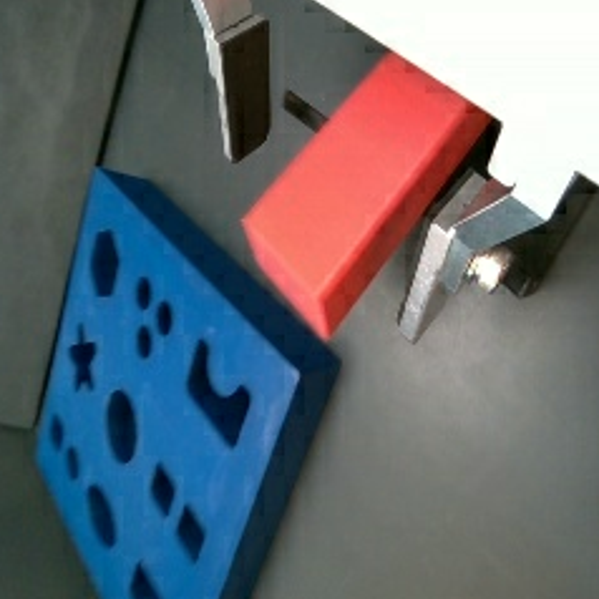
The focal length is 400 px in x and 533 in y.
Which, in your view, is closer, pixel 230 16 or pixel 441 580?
pixel 230 16

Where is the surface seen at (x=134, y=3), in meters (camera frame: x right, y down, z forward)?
(-0.151, -0.204, 0.356)

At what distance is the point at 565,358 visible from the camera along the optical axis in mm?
188

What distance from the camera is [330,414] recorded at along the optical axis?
25.9 cm

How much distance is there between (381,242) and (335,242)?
1.9 cm

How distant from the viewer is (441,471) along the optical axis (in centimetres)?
22.1

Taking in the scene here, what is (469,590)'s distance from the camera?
21.3 cm

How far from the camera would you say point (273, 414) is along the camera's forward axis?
0.730ft

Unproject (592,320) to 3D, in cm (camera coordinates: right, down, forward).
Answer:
(13.6, 0.7, 18.2)

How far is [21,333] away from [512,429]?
0.49 m

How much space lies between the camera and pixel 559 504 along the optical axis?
190 millimetres

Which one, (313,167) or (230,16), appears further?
(313,167)

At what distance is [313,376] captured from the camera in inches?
8.90

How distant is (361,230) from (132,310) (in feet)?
0.71

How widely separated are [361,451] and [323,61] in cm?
19.1

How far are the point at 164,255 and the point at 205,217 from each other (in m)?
0.06

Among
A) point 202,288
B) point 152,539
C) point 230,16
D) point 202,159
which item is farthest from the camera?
point 202,159

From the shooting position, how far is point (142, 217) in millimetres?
286

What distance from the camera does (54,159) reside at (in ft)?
1.27

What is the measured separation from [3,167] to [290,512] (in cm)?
36.9

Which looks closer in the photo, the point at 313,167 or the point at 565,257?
the point at 313,167

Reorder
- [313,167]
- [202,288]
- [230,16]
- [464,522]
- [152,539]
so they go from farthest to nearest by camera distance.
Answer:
[152,539] > [202,288] > [464,522] > [313,167] > [230,16]

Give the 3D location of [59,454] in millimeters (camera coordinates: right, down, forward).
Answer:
(-220, 106, 357)
